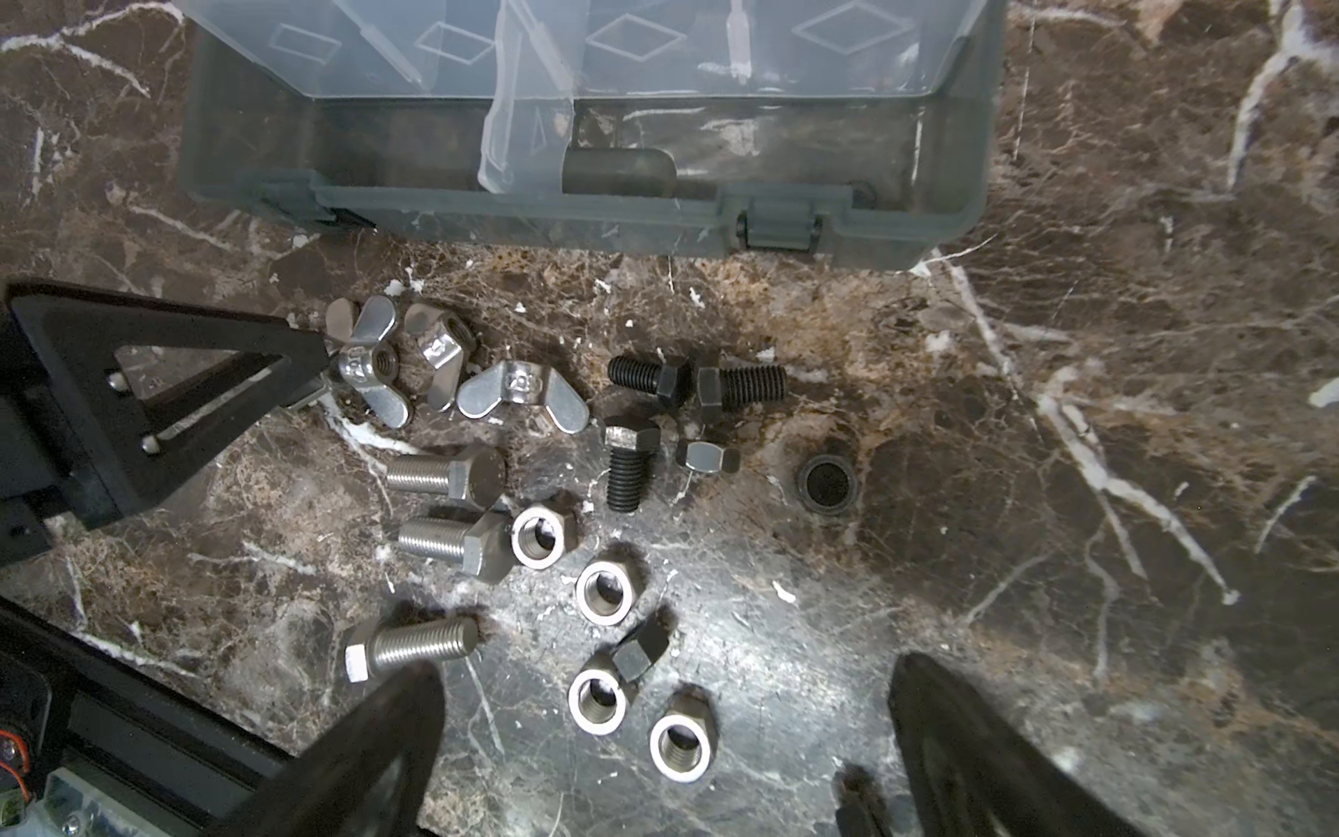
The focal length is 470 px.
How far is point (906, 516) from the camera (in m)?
0.174
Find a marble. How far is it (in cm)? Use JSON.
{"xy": [1071, 396], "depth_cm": 16.4}
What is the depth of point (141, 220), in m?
0.265
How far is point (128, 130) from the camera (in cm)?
27.0
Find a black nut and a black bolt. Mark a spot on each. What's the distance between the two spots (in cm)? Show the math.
Black nut: pixel (644, 646), depth ≈ 17.3 cm
Black bolt: pixel (630, 434), depth ≈ 17.5 cm
Difference in the image plane ≈ 7.3 cm
Depth difference = 17.5 - 17.3 = 0.2 cm
Straight-line distance = √(difference in the image plane² + depth difference²) = √(7.3² + 0.2²) = 7.3 cm
